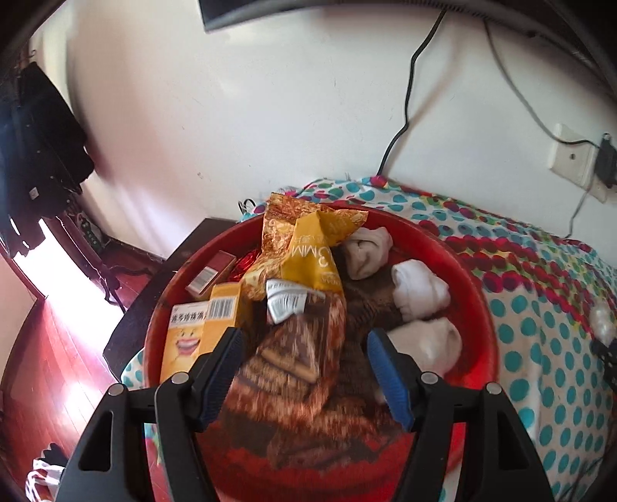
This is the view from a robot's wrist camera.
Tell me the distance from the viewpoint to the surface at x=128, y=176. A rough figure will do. about 27 inches
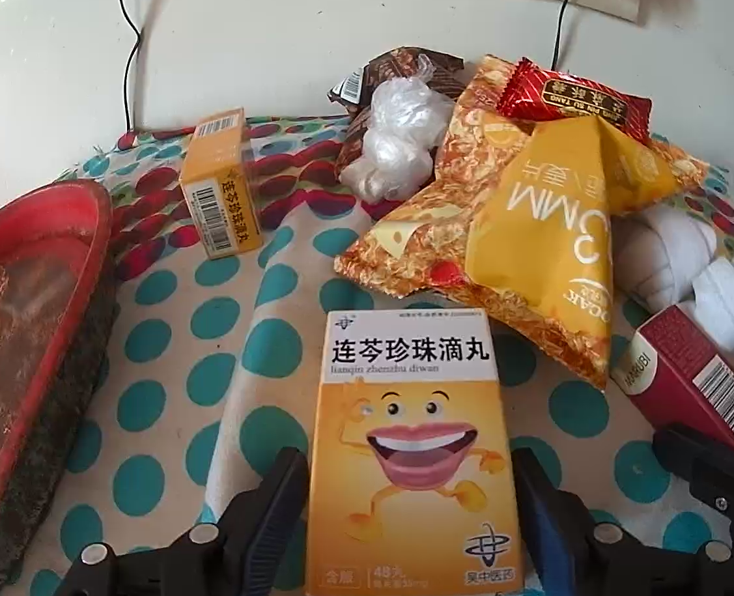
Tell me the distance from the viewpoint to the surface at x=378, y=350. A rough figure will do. about 4 inches
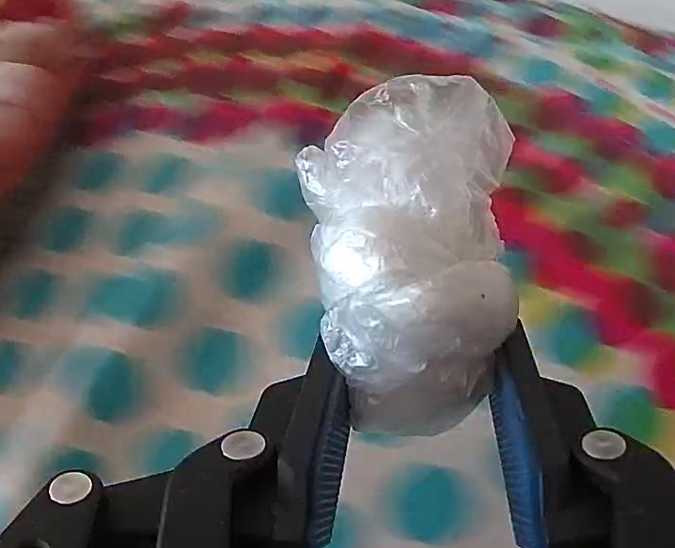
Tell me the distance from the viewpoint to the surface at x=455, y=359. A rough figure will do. about 4 inches
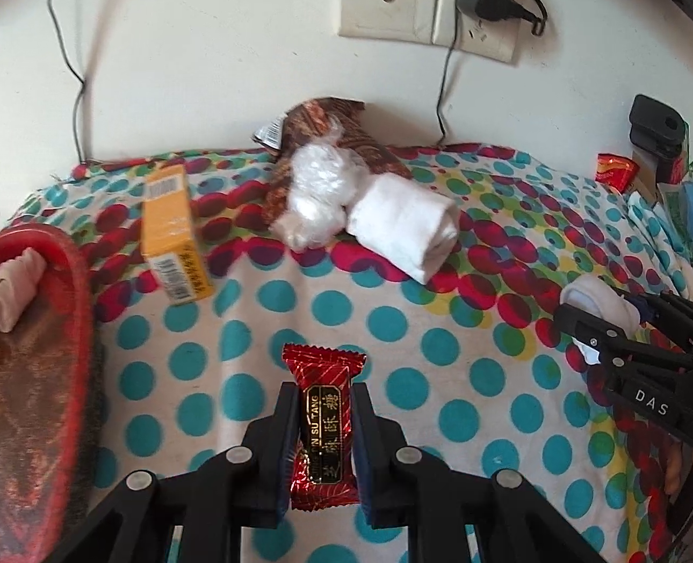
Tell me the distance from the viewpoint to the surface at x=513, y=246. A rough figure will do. about 10 inches
